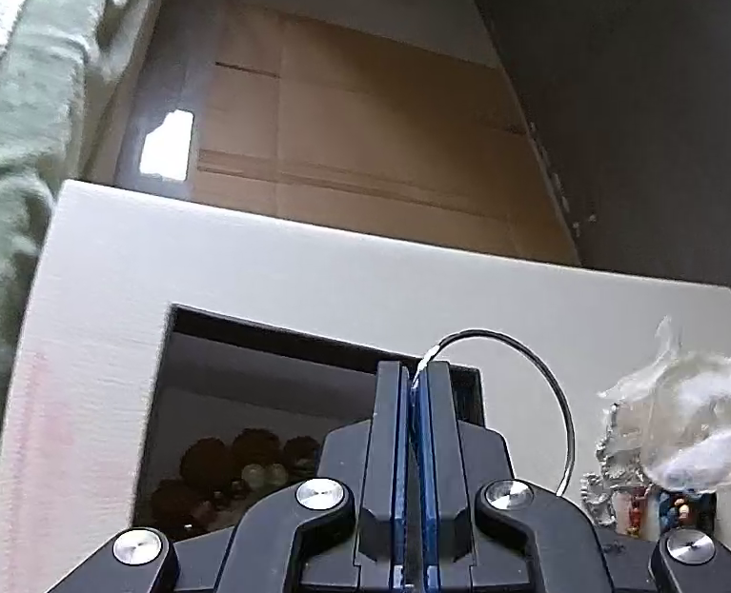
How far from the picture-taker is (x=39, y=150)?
0.26 meters

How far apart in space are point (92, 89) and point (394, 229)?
608 millimetres

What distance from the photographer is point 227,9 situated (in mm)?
1090

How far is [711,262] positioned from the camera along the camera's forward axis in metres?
0.76

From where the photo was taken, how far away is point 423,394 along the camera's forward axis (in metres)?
0.11

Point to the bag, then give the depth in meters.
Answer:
[691,404], 0.189 meters

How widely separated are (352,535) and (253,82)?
3.364 feet

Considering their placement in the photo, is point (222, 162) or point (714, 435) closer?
point (714, 435)

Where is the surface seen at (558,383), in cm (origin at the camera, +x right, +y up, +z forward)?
(9.5, -4.5, 28.0)

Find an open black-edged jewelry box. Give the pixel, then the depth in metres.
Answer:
(213,404), 0.185 metres

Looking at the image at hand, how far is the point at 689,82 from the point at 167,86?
877mm

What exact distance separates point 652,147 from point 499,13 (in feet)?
2.30

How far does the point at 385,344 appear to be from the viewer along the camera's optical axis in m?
0.26

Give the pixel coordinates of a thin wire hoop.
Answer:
(538, 385)

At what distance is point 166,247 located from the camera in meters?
0.24

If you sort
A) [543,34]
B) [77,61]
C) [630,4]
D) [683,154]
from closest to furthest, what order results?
[77,61]
[683,154]
[630,4]
[543,34]

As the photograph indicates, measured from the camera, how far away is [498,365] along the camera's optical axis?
0.28m

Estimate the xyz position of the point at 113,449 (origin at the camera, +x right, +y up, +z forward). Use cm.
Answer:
(-8.9, -5.6, 19.1)

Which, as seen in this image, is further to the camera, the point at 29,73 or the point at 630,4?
the point at 630,4

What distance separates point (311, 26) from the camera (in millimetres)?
1153
